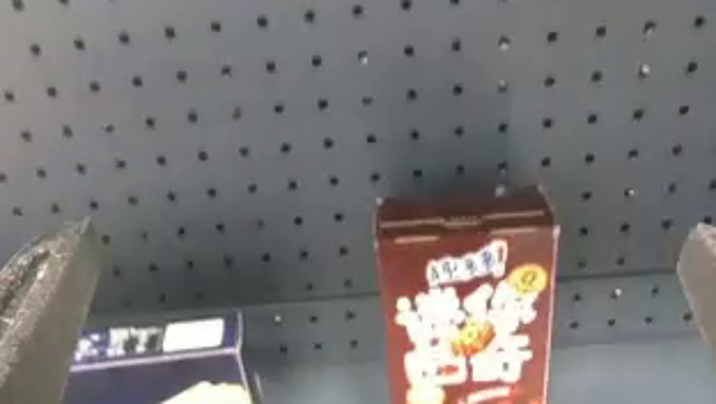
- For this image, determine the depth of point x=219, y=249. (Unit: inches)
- Roughly 18.5 inches.
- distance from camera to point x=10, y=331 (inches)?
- Roughly 3.2 inches.
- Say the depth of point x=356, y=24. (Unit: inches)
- Roughly 15.7 inches.
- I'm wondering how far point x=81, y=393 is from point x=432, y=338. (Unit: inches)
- Roughly 7.3 inches.
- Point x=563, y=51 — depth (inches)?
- Roughly 16.2 inches.
